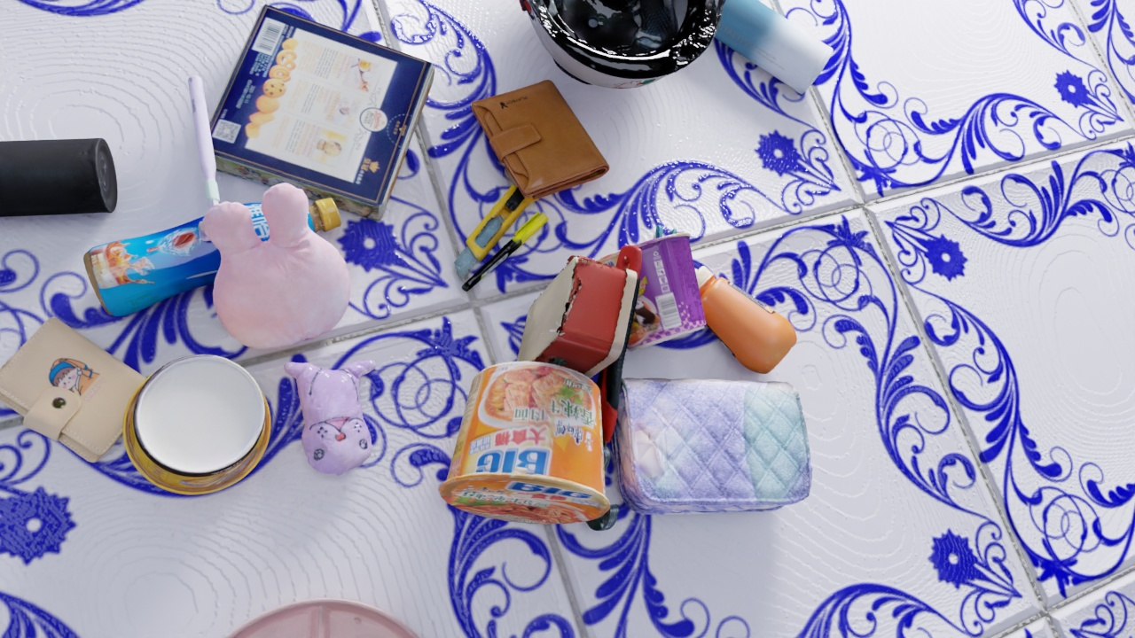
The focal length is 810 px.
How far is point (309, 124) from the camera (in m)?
0.803
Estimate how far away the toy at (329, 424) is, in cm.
74.6
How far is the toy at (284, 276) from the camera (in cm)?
72.8
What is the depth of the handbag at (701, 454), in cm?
81.1
